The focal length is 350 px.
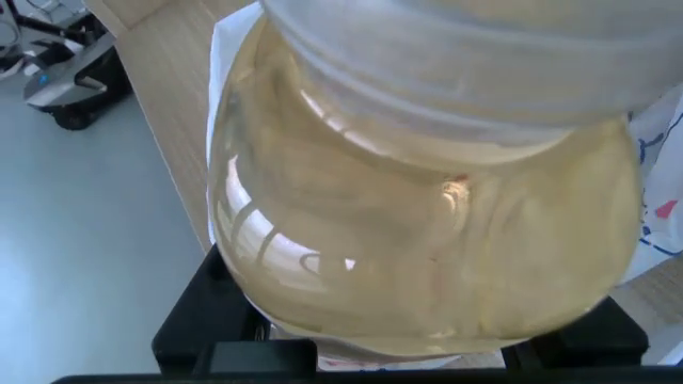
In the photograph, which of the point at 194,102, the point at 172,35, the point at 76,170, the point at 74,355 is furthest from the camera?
the point at 76,170

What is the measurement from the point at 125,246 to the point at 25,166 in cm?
72.9

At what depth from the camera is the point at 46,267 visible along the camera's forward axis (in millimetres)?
1183

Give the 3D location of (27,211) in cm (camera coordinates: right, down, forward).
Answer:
(-119.6, 8.6, 132.7)

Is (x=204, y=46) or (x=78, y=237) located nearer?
(x=204, y=46)

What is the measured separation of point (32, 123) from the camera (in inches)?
62.34

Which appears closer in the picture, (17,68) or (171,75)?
(171,75)

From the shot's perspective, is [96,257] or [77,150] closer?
[96,257]

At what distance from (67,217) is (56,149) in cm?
39.7

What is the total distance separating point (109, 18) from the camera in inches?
18.80

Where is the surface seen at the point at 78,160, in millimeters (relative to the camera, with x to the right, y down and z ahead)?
(-1068, -118, 1418)

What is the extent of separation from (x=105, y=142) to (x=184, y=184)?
4.644ft

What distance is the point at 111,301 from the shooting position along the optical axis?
1.075 metres

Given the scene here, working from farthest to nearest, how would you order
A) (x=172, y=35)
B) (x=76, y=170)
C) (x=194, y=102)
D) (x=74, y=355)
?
(x=76, y=170) > (x=74, y=355) > (x=172, y=35) > (x=194, y=102)

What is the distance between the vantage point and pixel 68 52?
1421mm

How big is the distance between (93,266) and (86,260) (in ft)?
0.123

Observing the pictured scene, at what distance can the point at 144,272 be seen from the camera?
1.106 m

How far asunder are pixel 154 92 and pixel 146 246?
0.913m

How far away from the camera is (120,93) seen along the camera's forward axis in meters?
1.467

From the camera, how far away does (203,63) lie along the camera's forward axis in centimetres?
40.5

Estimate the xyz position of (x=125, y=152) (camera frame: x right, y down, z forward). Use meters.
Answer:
(-0.857, -0.150, 1.390)

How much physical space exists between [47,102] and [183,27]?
1.330m

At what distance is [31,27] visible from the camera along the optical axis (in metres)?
1.412
